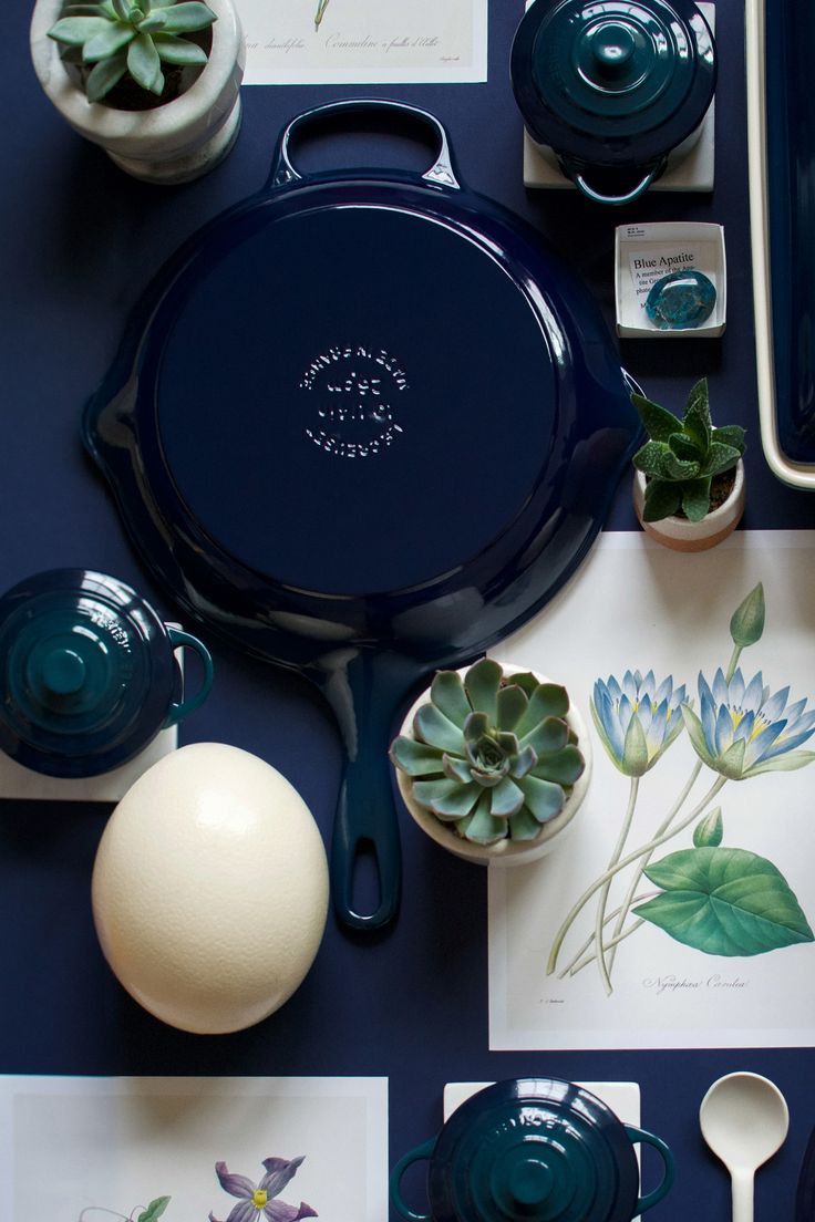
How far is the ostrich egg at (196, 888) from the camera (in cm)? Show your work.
Opposite edges: (210, 742), (210, 1035)
Physical size ≈ 19.2 cm
Size in pixels = 1035 - 742 = 293 px
Focal length ≈ 1440 px
Depth = focal length · physical size / size in pixels = 1440 · 19.2 / 293 = 94.4 cm
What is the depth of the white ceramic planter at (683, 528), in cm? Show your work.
Opposite edges: (633, 505), (745, 505)
Physical size ≈ 8.0 cm
Size in pixels = 745 - 633 = 112 px
Depth = focal length · physical size / size in pixels = 1440 · 8.0 / 112 = 102.9 cm
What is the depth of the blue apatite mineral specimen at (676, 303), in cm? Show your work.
Opposite edges: (645, 300), (716, 300)
Physical size ≈ 5.2 cm
Size in pixels = 716 - 645 = 71 px
Depth = focal length · physical size / size in pixels = 1440 · 5.2 / 71 = 105.5 cm
